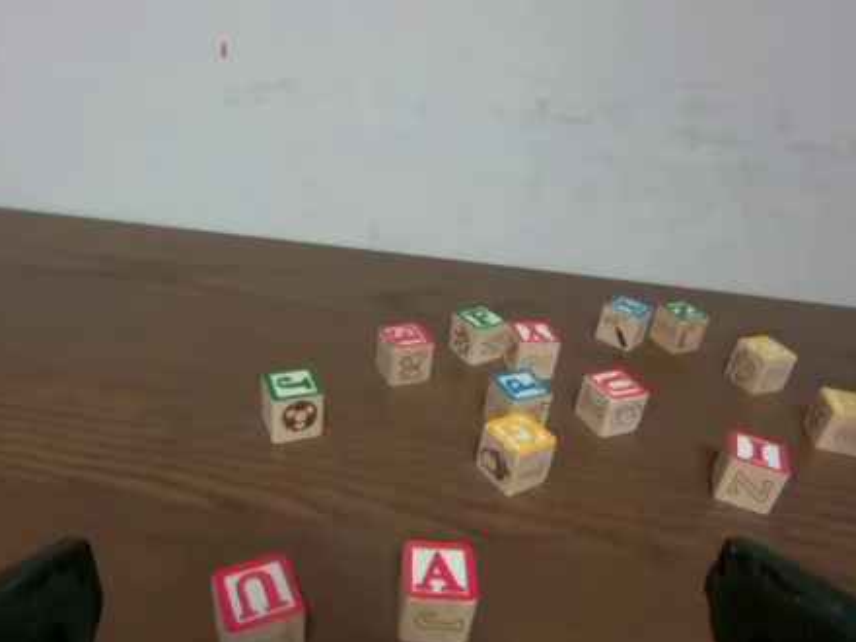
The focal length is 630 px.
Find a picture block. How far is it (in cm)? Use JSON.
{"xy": [292, 399], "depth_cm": 35.7}
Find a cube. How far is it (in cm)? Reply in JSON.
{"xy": [751, 465], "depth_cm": 34.4}
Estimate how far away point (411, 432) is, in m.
0.388
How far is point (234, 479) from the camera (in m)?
0.340
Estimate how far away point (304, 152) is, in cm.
58.5
